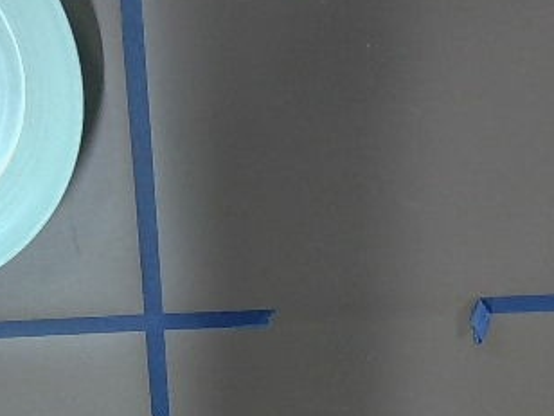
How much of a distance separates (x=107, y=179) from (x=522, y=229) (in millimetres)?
207

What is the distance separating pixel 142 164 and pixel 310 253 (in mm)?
95

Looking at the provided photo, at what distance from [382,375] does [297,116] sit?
150 mm

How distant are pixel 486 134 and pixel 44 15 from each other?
0.693ft

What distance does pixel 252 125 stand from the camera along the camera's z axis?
404 millimetres

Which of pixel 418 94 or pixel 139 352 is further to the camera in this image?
pixel 139 352

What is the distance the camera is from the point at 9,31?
1.218 feet

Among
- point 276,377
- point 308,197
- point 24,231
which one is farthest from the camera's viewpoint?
point 276,377

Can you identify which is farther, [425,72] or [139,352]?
[139,352]

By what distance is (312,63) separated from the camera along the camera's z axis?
1.304ft

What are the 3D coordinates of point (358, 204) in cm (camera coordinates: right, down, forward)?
(4.0, -0.1, 42.2)

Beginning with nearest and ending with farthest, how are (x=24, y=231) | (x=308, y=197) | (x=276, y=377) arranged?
(x=24, y=231), (x=308, y=197), (x=276, y=377)

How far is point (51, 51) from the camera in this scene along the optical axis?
37.0 centimetres

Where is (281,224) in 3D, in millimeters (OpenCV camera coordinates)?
(2, 8, 422)

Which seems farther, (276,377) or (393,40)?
(276,377)

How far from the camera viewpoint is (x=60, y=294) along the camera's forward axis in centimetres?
42.3

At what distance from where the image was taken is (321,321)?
1.449 ft

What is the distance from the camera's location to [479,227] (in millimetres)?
432

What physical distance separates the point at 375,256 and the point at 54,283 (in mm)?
164

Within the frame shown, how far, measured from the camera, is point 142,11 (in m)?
0.383

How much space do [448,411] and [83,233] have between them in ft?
0.726

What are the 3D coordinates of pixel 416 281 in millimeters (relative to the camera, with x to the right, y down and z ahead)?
(71, 38, 439)

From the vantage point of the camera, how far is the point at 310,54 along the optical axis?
15.60 inches
